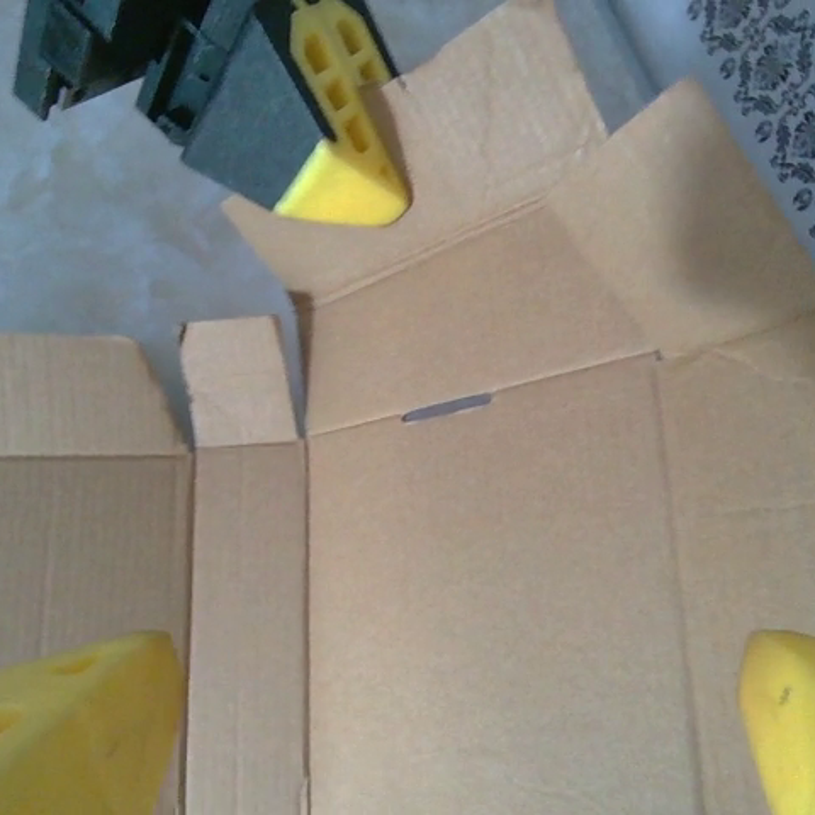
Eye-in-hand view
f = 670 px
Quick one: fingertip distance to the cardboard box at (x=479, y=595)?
roughly 11.6 centimetres

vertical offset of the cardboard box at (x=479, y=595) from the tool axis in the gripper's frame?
down: 6.8 centimetres

